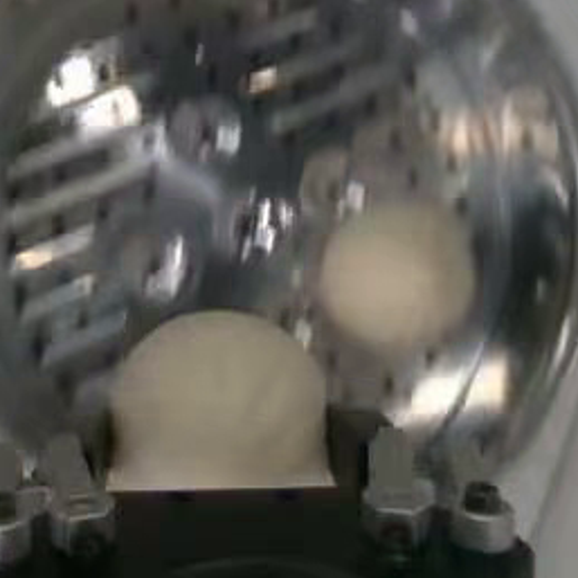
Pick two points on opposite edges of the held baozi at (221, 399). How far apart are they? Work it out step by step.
Physical size ≈ 6.8 cm
Edge pixels: (111, 402), (325, 398)
Size in pixels = √((325 − 111)² + (402 − 398)²) = 214 px
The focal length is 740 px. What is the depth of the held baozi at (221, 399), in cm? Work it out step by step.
Distance = focal length × physical size ÷ size in pixels = 740 × 6.8 ÷ 214 = 23.5 cm
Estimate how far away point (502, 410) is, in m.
0.336
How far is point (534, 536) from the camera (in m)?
0.534
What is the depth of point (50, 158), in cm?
37.9
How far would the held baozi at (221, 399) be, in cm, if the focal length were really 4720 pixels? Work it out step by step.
Distance = focal length × physical size ÷ size in pixels = 4720 × 6.8 ÷ 214 = 150.0 cm
